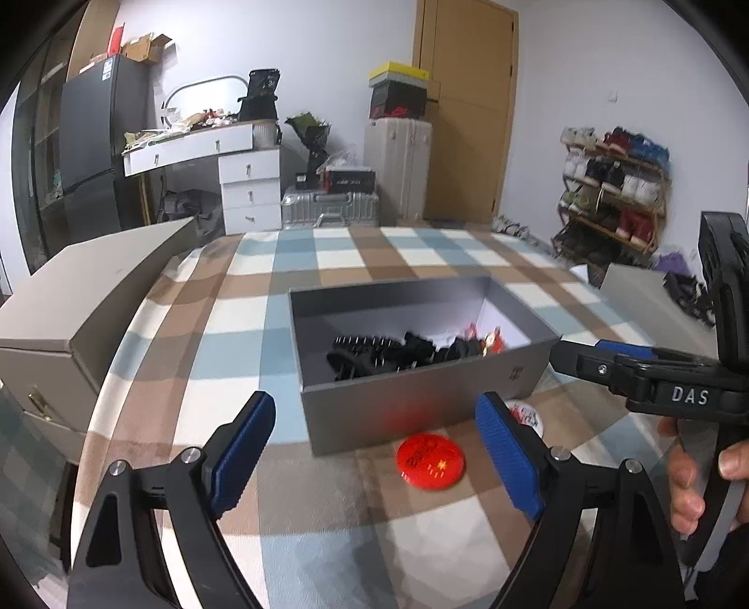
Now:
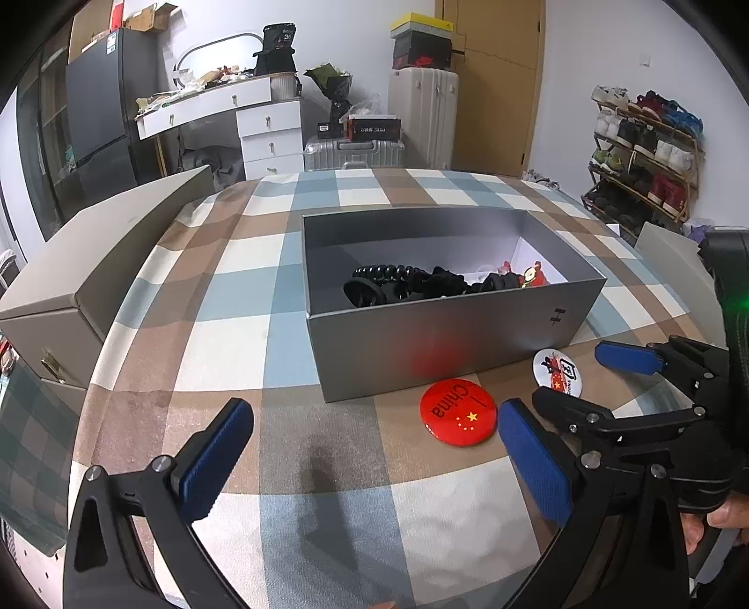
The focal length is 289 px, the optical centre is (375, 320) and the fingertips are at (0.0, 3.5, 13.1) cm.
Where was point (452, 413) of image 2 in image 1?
[424, 462]
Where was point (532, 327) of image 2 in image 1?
[493, 386]
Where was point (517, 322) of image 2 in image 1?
[479, 383]
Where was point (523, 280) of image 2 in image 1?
[484, 345]
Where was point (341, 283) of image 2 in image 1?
[323, 351]
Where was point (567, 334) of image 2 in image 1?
[528, 385]
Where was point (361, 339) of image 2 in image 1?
[344, 408]
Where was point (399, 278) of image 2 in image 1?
[374, 349]
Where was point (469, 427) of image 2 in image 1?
[440, 473]
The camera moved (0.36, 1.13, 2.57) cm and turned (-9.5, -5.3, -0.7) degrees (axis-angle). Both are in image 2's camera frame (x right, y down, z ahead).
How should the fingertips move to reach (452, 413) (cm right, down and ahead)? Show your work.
Match in image 1: (424, 462)
Lens distortion: too large to triangulate
Estimated depth ≈ 14.2 cm
Right of the camera ≈ 4.1 cm
Down from the camera ≈ 4.9 cm
Offset = (right, down, depth) - fingertips = (4.1, 4.9, 14.2) - (0.0, 3.5, 13.1) = (4.1, 1.4, 1.1) cm
Would closing now pinch that exact spot? maybe
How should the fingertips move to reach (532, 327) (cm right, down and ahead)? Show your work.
Match in image 1: (493, 386)
Lens distortion: too large to triangulate
Estimated depth ≈ 15.0 cm
Right of the camera ≈ 9.1 cm
Down from the camera ≈ 0.4 cm
Offset = (right, down, depth) - fingertips = (9.1, 0.4, 15.0) - (0.0, 3.5, 13.1) = (9.1, -3.1, 1.9) cm
Would closing now pinch that exact spot? no
